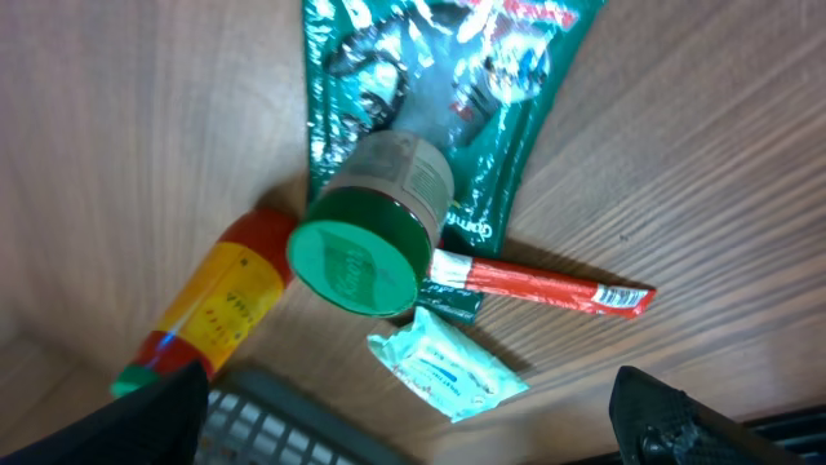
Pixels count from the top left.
**Question:** what sideways move puts the gripper in line with the green pouch at pixel (440, 70)?
**Answer:** 0.6 in to the right

**Question:** How far away is the green-capped jar from the hand's fingertips?
a. 12.8 in
b. 6.8 in
c. 3.6 in
d. 24.0 in
**Answer:** c

**Question:** Find the left/right offset of the barcode relative to the tips of the gripper.
a. 5.3 in to the right
b. 5.3 in to the left
**Answer:** a

**Question:** Is the small red-silver packet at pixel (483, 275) right of the gripper or left of it?
a. left
b. right
**Answer:** b

**Question:** How far in front of the tool tip does the small red-silver packet sit along the approach axis, ignoring sideways offset?
a. 19.9 in
b. 11.4 in
c. 6.5 in
**Answer:** c

**Question:** Please say whether the yellow label lies to the right of the robot's hand.
a. Yes
b. No
**Answer:** b

